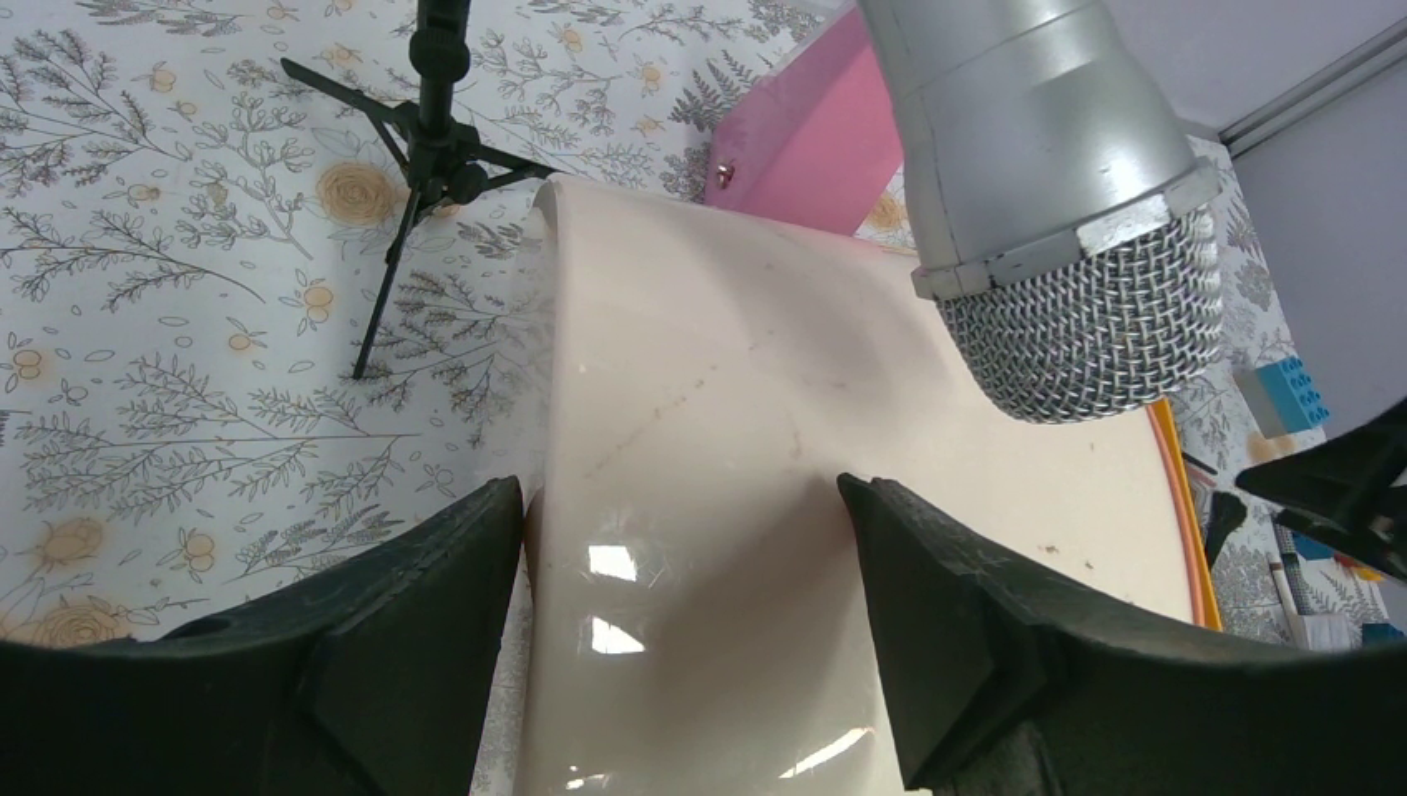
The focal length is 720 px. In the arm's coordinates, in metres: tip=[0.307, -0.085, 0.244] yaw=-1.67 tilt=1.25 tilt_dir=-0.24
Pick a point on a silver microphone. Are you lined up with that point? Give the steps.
Silver microphone: pixel (1062, 189)
Where the gripper would land if lowered vertically: (696, 495)
Error right in the picture ~ 0.030 m
Error up in the picture ~ 0.033 m
Picture right, in the arm's axes = (cos(yaw), sin(yaw)) = (cos(-1.67), sin(-1.67)) = (-0.099, -0.995)
Picture up, in the arm's axes = (-sin(yaw), cos(yaw)) = (0.995, -0.099)
Move = error right * picture right + error up * picture up = 0.030 * (-0.099, -0.995) + 0.033 * (0.995, -0.099) = (0.030, -0.033) m
Goal = tip + move = (0.307, -0.085) + (0.030, -0.033) = (0.337, -0.118) m
Length of the move = sqrt(0.030**2 + (-0.033)**2) = 0.045 m
Lined up (within 0.02 m)? 0.045 >= 0.02, so no
